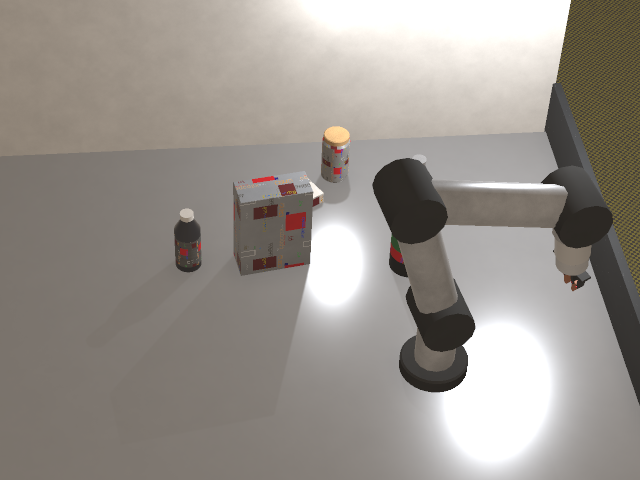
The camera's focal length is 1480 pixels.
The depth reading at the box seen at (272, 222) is 3.19 m.
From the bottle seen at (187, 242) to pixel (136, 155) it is 0.43 m.
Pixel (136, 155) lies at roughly 3.56 m from the camera.
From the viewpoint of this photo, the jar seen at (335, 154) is 3.44 m away.
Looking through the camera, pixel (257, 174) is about 3.53 m away.
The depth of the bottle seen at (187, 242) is 3.22 m.
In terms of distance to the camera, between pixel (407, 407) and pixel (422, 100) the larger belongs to pixel (422, 100).
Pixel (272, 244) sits 3.24 m from the camera.
